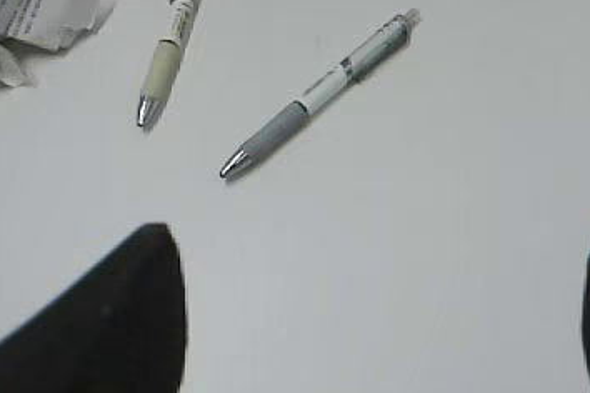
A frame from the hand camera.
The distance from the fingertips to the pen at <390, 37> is 32.3 cm.
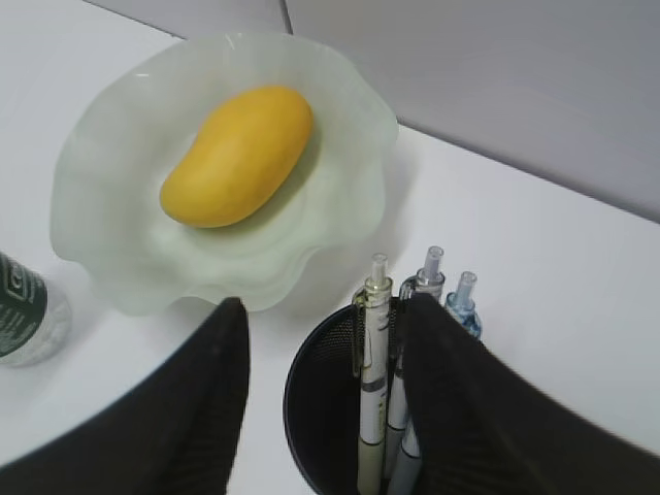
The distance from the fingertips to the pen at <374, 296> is 6.3 cm.
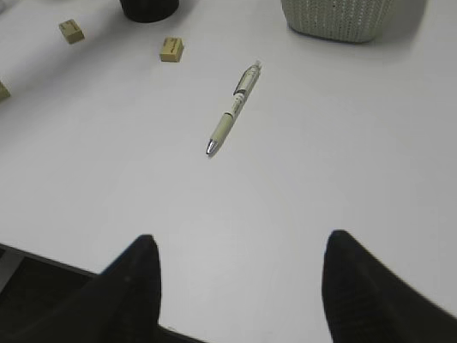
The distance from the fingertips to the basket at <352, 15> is 41.5 cm.
